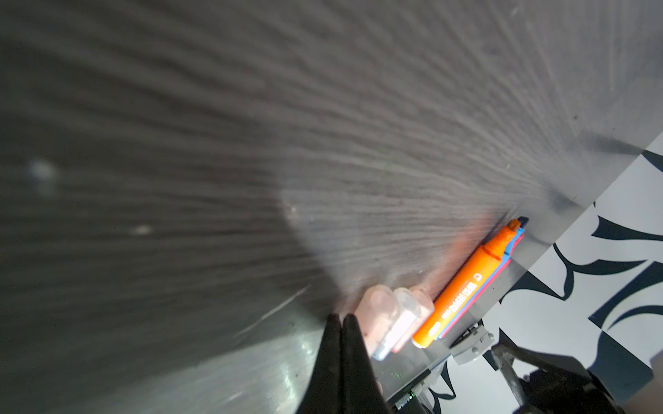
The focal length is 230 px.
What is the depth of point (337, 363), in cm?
6.8
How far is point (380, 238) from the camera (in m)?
0.080
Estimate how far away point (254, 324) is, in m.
0.069
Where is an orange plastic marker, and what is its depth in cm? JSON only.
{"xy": [484, 260], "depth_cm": 15.5}
